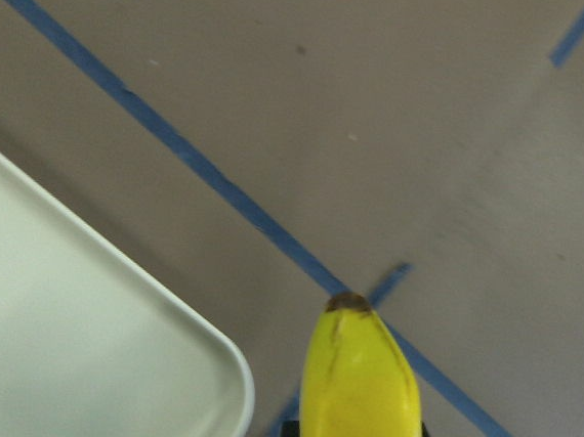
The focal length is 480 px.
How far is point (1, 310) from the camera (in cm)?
23.0
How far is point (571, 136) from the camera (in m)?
0.34
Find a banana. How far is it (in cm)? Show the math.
Location: (359, 386)
Edges: (304, 364), (408, 364)
Size in pixels = 408 - 304 = 104 px
Real size: about 2.9 cm
Depth = focal length * real size / size in pixels = 480 * 2.9 / 104 = 13.4 cm
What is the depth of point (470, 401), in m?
0.30
